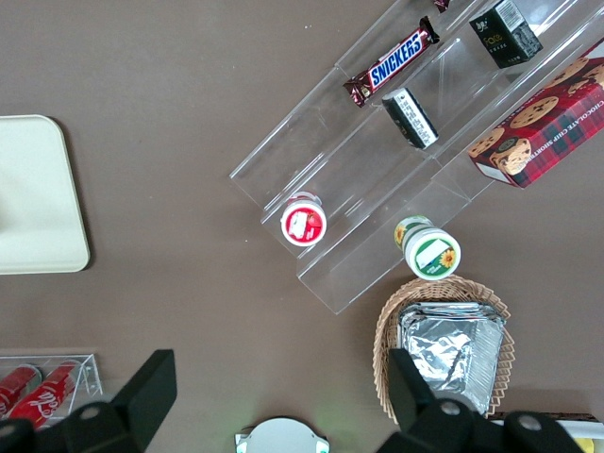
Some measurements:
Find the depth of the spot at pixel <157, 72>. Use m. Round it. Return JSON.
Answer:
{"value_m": 0.55}
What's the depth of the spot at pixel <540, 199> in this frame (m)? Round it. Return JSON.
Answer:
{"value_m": 0.60}
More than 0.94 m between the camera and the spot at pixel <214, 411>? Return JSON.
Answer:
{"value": false}
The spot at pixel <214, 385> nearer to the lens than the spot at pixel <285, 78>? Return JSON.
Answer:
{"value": false}
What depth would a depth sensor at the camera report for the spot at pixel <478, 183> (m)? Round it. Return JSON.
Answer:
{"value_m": 0.48}
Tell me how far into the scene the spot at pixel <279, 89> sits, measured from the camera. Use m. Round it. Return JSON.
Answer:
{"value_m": 0.55}
